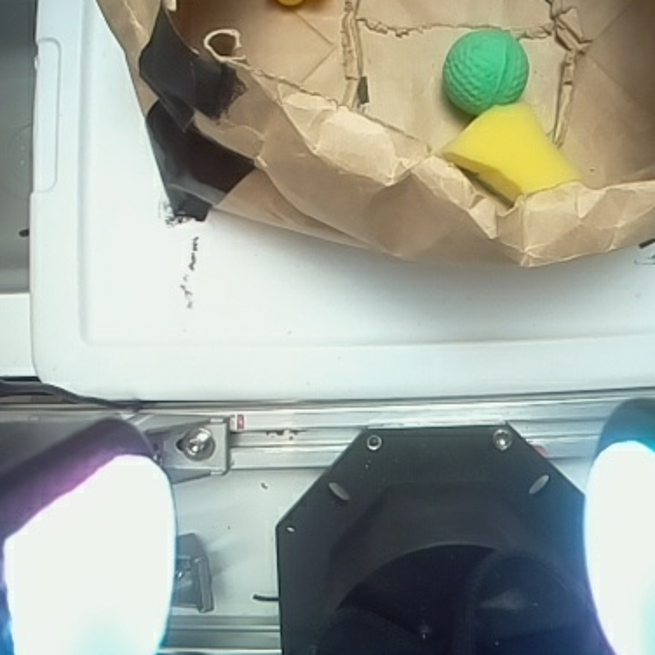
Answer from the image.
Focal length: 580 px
Quick check: is the green sponge more than 2 centimetres wide? (Y/N)
Y.
For horizontal centring in the photo, must the wedge travel left or right?
Left.
